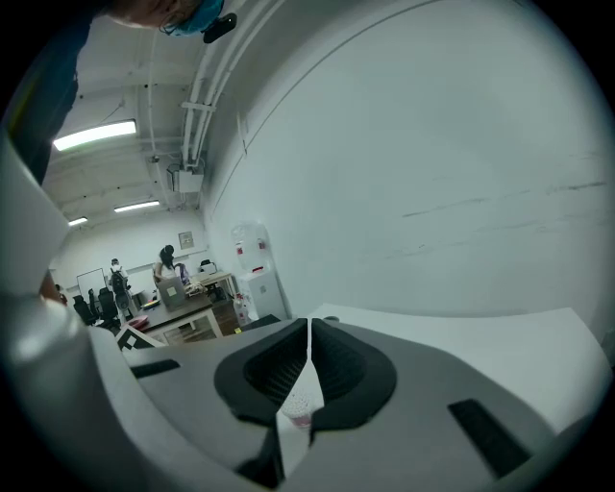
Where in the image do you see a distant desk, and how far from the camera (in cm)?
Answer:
(183, 312), 79.9 cm
